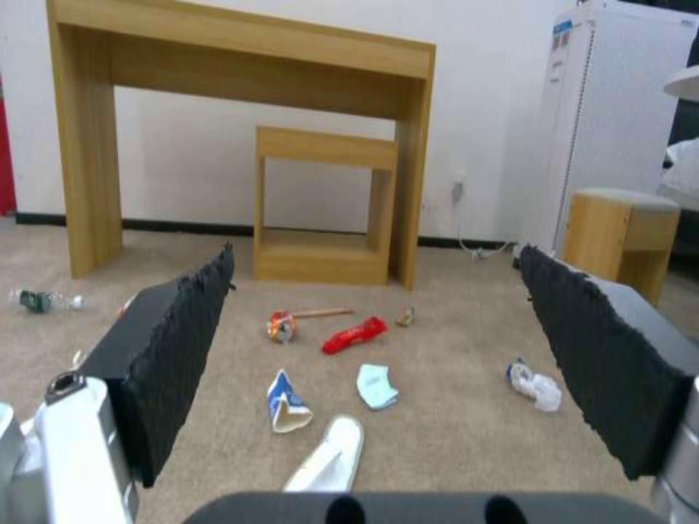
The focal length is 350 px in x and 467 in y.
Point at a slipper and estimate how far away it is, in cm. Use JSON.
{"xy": [328, 470], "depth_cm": 64.4}
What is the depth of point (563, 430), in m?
0.86
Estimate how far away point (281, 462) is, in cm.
69.5
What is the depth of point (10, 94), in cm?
167.8
